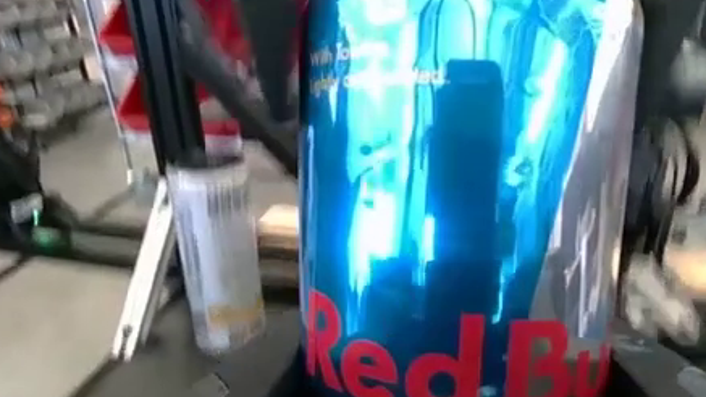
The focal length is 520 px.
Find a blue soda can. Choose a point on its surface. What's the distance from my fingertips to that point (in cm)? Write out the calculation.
Where the fingertips would meet: pixel (417, 332), depth ≈ 10.9 cm
Blue soda can: pixel (474, 44), depth ≈ 6.6 cm
Ahead = object depth − fingertip depth = 6.6 − 10.9 = -4.3 cm
Right of the fingertips ≈ 0.3 cm
Down from the fingertips ≈ -4.4 cm
Distance = √(ahead² + right² + down²) = √((-4.3)² + 0.3² + (-4.4)²) = 6.2 cm
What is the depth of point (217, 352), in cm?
42.7
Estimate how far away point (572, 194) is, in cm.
7.0
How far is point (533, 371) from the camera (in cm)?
7.3
